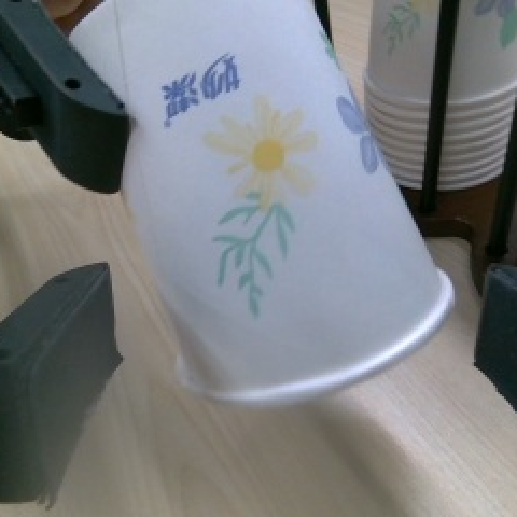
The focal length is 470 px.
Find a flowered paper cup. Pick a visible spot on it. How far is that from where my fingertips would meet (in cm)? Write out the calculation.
Where the fingertips would meet: pixel (290, 285), depth ≈ 11.2 cm
Flowered paper cup: pixel (306, 289), depth ≈ 9.0 cm
Forward = object depth - fingertip depth = 9.0 - 11.2 = -2.2 cm
Right of the fingertips ≈ 0.1 cm
Down from the fingertips ≈ 0.0 cm
Straight-line distance = √(forward² + right² + down²) = √((-2.2)² + 0.1² + 0.0²) = 2.2 cm
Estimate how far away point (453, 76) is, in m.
0.186
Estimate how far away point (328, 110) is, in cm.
9.0
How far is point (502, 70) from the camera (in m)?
0.187
